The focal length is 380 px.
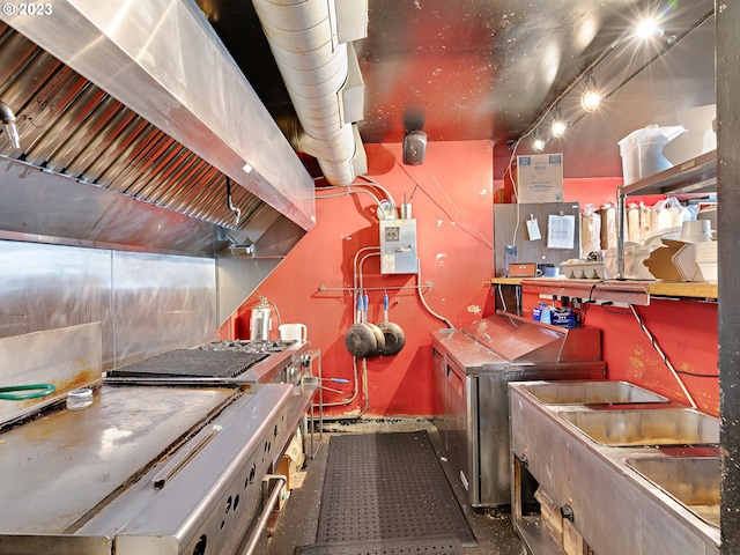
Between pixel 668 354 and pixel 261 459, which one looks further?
pixel 668 354

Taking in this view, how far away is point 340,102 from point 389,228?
149 cm

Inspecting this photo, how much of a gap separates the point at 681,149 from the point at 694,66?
4.36 feet

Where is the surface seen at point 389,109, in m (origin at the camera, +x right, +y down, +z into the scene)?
(0.14, -1.26, 2.85)

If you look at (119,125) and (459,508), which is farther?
(459,508)

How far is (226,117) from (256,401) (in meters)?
1.03

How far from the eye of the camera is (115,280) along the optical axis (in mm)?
1917

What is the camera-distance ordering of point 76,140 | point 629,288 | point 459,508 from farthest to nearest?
point 459,508, point 629,288, point 76,140

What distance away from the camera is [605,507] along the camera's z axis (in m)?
1.21

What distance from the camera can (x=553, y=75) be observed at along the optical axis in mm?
2400

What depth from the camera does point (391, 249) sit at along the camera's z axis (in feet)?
11.0

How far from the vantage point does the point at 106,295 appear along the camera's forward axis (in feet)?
6.10

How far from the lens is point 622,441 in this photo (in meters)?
1.61

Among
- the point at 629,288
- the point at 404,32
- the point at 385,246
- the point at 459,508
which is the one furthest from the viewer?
the point at 385,246

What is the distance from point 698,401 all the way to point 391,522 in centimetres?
164

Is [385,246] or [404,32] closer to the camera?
[404,32]

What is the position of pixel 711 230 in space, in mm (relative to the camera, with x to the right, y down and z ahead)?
(1169, -160, 1305)

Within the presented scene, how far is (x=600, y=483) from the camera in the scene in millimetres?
1233

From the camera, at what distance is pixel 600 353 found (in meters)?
2.29

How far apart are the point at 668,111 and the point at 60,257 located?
13.2 ft

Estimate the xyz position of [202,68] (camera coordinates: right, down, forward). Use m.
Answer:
(-0.49, -0.61, 1.12)

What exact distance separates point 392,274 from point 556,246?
1.48m

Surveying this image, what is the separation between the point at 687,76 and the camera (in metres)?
2.43
